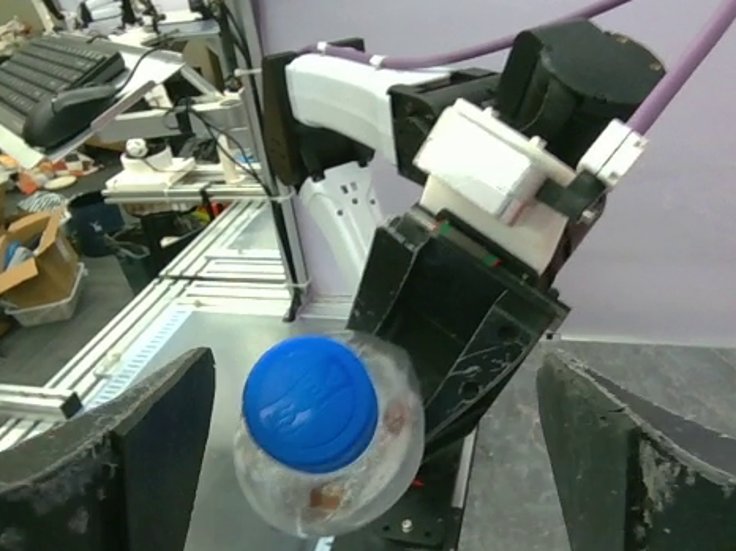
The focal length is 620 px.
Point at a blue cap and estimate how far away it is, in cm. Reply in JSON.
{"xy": [311, 406], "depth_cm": 14.4}
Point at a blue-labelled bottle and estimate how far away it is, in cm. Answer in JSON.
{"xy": [329, 444], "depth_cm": 14.5}
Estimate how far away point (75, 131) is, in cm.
61.0
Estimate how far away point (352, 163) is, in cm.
57.6
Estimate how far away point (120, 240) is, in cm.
244.8
